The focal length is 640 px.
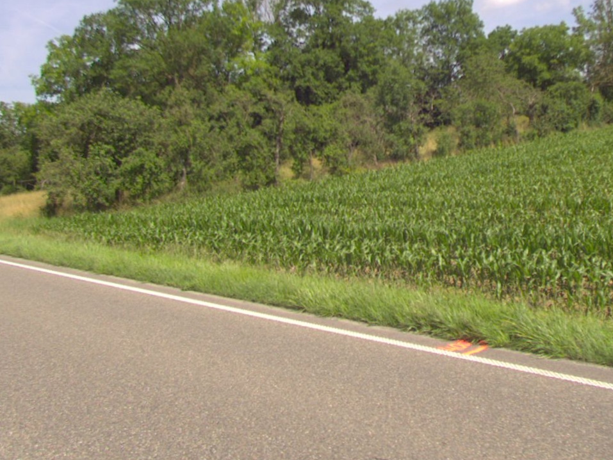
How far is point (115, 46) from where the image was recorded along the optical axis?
214ft

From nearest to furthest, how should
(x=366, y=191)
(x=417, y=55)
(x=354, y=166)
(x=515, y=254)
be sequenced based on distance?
(x=515, y=254)
(x=366, y=191)
(x=354, y=166)
(x=417, y=55)

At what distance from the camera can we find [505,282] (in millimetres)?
11819

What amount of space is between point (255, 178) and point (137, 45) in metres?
34.2

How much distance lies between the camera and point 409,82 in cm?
4474

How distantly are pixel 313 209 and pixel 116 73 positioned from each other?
57.3 m

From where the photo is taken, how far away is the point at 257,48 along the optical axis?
63330mm

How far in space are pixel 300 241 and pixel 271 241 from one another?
2.72 ft

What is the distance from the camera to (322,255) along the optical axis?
1556cm

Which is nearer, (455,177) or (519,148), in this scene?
(455,177)

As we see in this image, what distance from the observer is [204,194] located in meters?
38.3

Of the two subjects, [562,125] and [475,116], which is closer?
[475,116]

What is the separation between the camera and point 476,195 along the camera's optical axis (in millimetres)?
24649

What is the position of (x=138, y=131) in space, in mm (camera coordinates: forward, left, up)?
(37503, 9640, 5606)

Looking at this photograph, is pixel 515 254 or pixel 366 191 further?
pixel 366 191

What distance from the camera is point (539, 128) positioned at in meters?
53.3

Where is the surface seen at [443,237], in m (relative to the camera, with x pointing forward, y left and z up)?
(15.45, -3.36, -0.18)

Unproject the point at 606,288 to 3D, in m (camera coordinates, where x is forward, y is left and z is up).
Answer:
(10.39, -5.01, -0.96)

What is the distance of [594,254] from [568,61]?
7081cm

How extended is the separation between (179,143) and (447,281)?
84.0 feet

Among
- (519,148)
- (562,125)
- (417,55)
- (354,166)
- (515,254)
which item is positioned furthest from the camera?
(417,55)

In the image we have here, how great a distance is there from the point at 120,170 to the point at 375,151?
17575mm

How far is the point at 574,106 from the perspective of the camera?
181 feet
